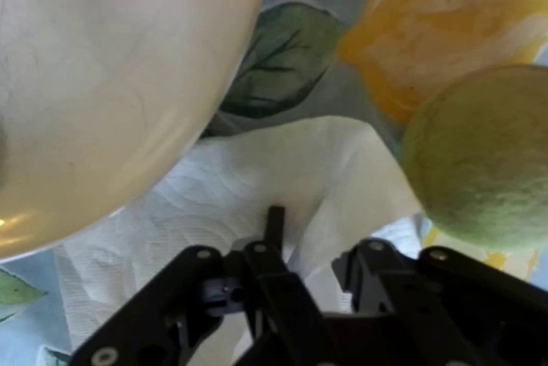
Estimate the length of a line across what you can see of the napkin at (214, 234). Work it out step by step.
True span ≈ 14.6 cm
Edge pixels: (57, 264), (414, 198)
Span in pixels = √((414 − 57)² + (264 − 198)²) = 363 px
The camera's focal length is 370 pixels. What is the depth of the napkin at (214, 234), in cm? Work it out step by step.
Depth = focal length × true span ÷ span in pixels = 370 × 14.6 ÷ 363 = 14.9 cm
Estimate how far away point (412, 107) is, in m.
0.161
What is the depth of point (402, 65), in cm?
15.3
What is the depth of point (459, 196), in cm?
12.2
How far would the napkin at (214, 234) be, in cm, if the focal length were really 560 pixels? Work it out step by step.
Depth = focal length × true span ÷ span in pixels = 560 × 14.6 ÷ 363 = 22.5 cm
